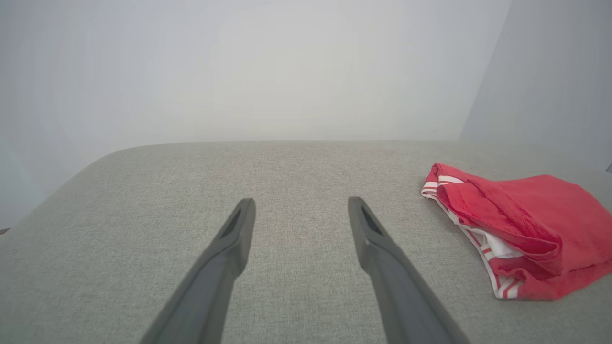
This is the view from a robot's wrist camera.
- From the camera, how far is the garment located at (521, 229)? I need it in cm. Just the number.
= 22.8
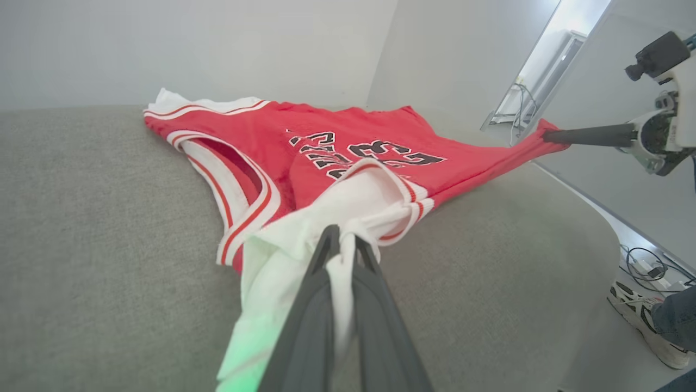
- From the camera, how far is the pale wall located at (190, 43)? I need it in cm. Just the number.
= 48.6
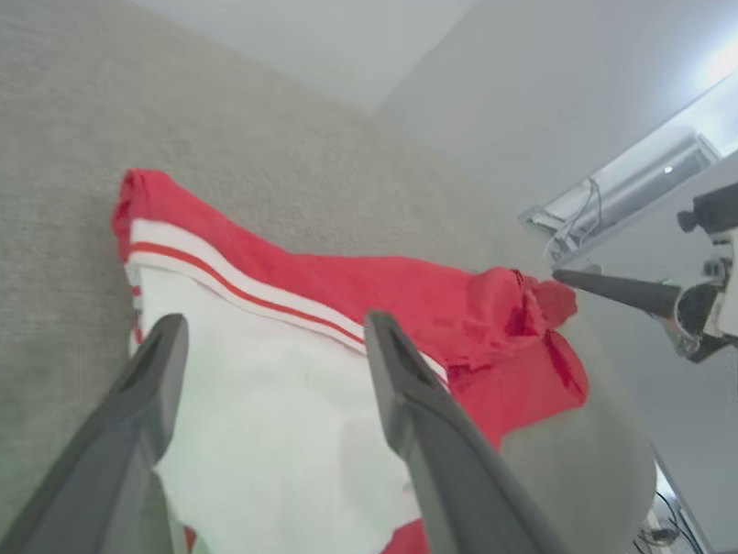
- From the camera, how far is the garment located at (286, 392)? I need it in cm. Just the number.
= 19.0
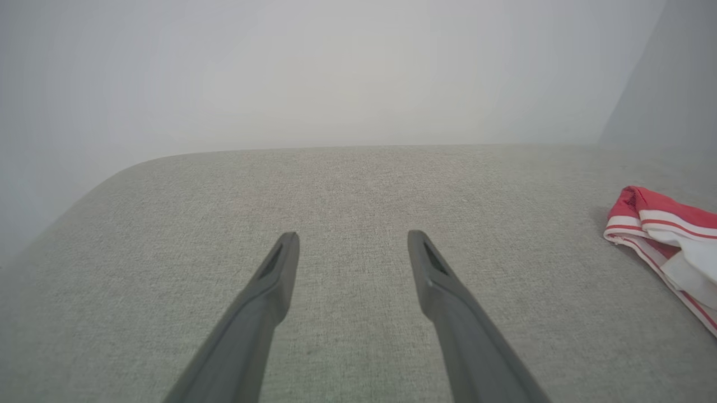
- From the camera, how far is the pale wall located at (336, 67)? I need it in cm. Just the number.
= 53.9
